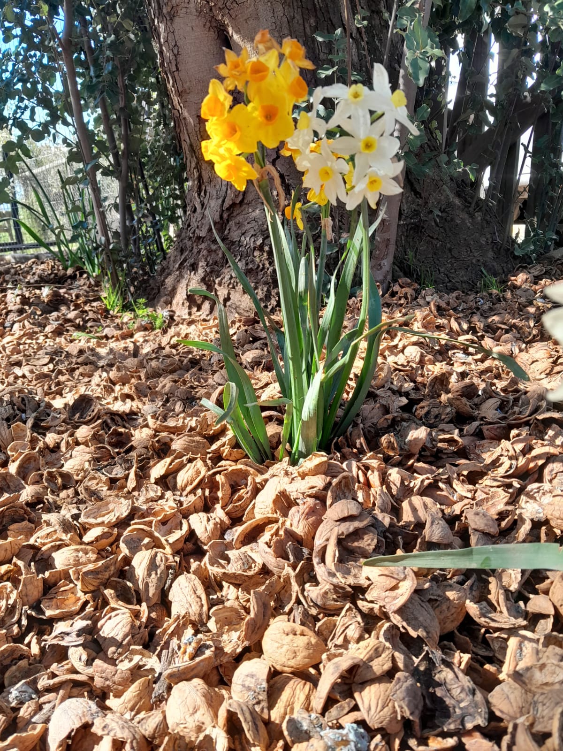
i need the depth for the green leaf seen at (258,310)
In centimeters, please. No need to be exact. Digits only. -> 63
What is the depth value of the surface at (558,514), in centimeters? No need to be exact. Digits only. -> 51
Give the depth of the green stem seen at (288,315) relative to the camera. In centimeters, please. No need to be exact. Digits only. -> 57
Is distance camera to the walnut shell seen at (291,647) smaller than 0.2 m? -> No
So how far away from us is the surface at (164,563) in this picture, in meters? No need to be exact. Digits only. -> 0.54
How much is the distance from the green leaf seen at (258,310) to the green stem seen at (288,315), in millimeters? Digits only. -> 74
